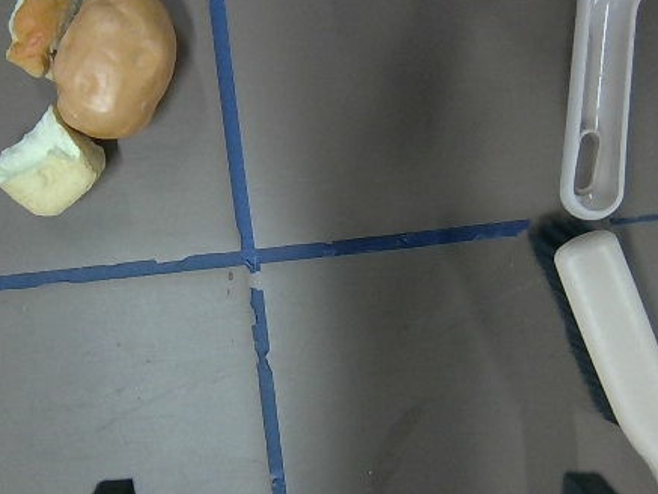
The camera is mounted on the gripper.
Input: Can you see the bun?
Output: yep
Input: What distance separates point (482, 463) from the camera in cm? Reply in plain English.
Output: It's about 49 centimetres away.
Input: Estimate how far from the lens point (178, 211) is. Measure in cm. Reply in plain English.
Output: Somewhere near 46 centimetres.
